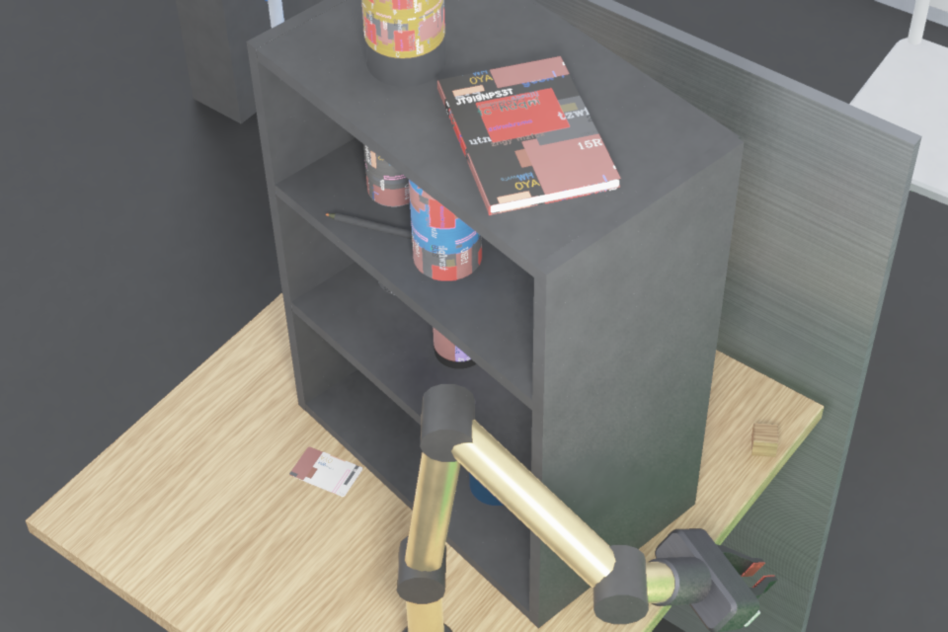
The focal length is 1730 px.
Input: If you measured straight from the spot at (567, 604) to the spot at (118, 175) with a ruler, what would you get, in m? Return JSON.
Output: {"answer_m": 2.22}
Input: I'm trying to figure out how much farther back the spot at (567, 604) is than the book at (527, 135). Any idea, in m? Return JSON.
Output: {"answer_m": 0.38}
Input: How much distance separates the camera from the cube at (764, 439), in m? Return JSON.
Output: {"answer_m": 2.33}
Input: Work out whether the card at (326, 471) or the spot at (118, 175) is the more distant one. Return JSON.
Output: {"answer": "spot at (118, 175)"}
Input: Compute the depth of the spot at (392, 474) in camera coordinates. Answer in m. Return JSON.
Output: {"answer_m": 2.31}
